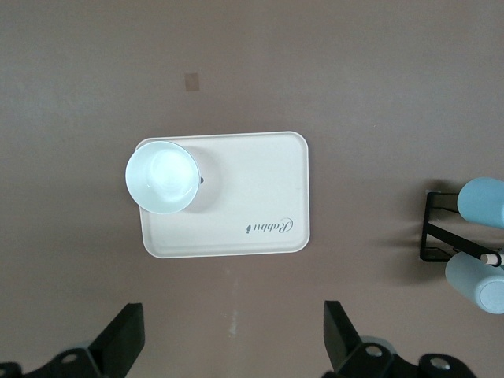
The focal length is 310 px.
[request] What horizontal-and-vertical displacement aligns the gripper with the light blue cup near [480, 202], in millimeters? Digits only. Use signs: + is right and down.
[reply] (+344, -22)
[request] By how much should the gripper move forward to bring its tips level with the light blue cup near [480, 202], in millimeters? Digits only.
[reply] 286
